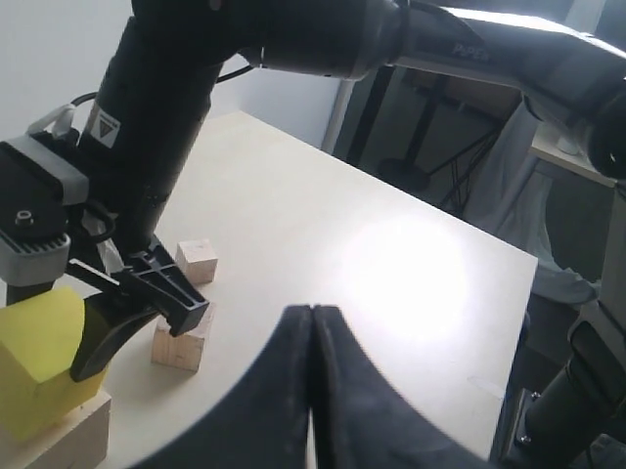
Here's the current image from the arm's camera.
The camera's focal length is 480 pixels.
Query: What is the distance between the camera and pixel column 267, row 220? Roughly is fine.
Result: Pixel column 267, row 220 sits about 74 cm away.
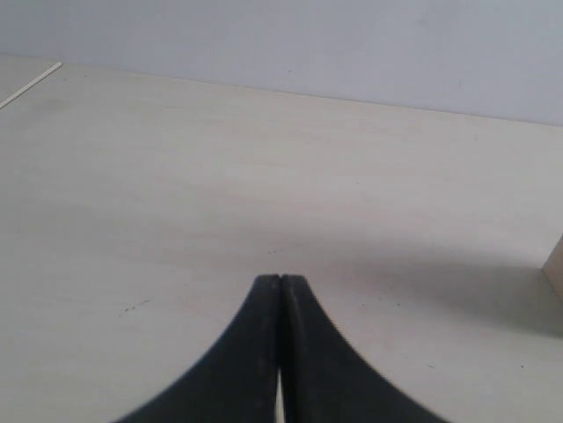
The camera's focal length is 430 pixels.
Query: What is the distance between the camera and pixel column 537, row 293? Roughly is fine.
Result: Pixel column 537, row 293 sits about 37 cm away.
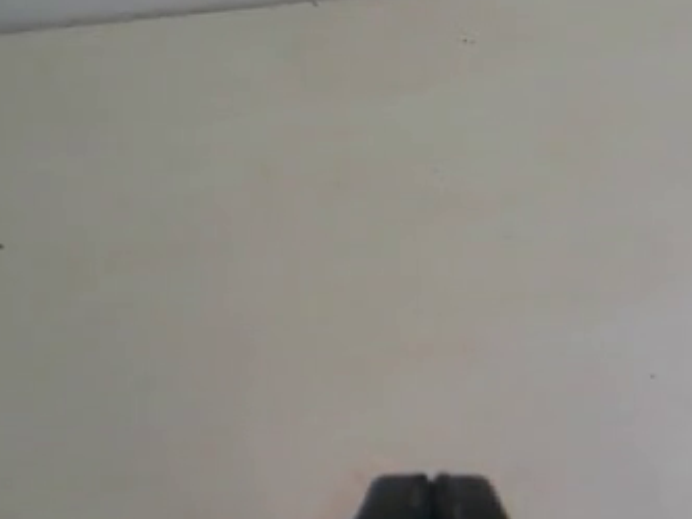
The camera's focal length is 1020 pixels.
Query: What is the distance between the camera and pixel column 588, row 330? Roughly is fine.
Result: Pixel column 588, row 330 sits about 35 cm away.
